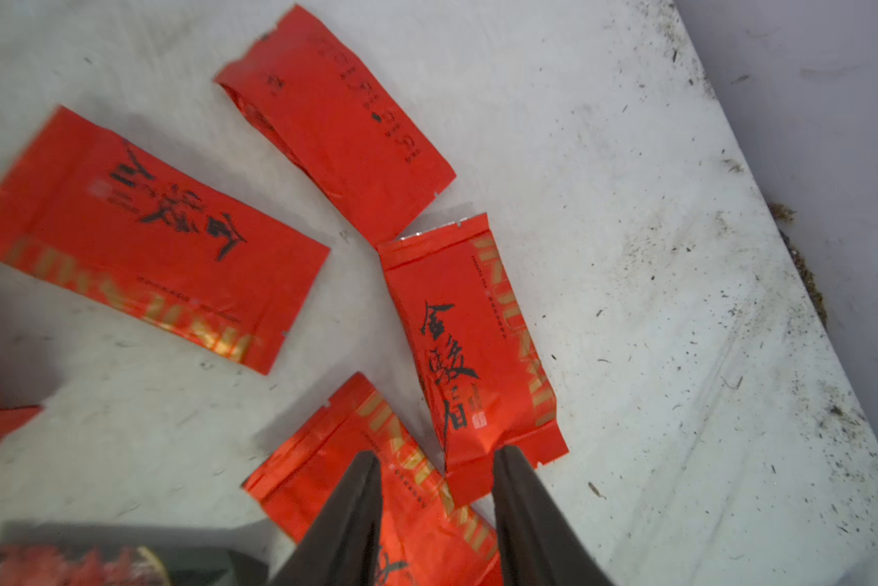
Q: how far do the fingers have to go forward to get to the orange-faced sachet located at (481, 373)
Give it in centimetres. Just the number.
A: 4.7
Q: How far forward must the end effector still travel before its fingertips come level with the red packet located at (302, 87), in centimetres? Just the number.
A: 10.2
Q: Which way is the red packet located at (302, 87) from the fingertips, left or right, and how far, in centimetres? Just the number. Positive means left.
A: +5.8
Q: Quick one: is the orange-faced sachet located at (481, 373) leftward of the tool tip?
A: Nope.
